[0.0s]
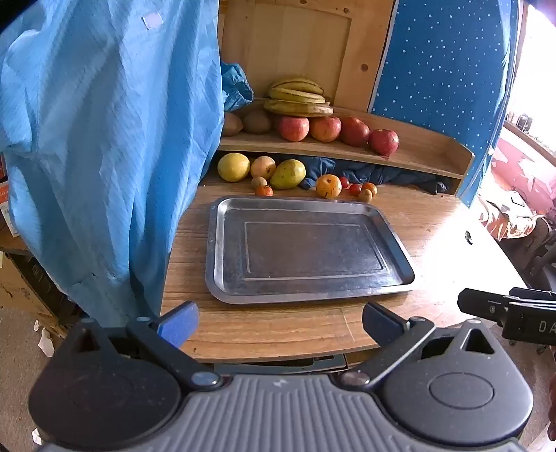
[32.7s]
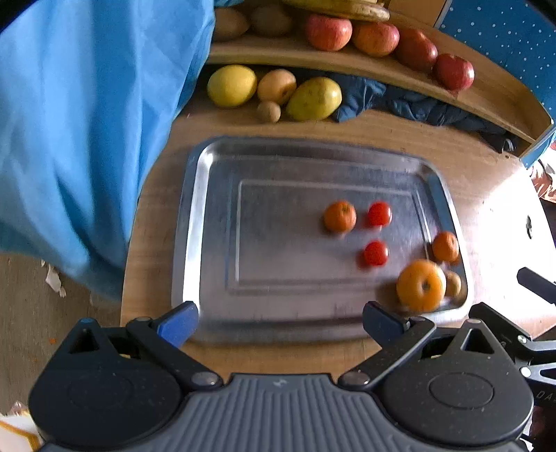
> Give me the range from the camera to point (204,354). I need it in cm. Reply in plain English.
The range from the camera to point (204,354) is 19.2 cm.
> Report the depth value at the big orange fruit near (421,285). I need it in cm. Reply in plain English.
From the lens, the big orange fruit near (421,285) is about 19.4 cm away.
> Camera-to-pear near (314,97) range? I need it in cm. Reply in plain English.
The z-distance from the camera to the pear near (314,97) is 26.0 cm.
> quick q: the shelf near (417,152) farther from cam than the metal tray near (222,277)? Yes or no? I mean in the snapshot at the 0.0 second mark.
Yes
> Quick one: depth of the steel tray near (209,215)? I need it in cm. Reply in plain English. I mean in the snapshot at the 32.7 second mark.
From where the picture was taken, the steel tray near (209,215) is about 23.5 cm away.
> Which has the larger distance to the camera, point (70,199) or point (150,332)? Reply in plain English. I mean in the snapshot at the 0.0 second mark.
Looking at point (70,199) and point (150,332), the one further back is point (70,199).
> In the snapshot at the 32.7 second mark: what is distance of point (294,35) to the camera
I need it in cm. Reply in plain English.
The z-distance from the camera to point (294,35) is 26.9 cm.
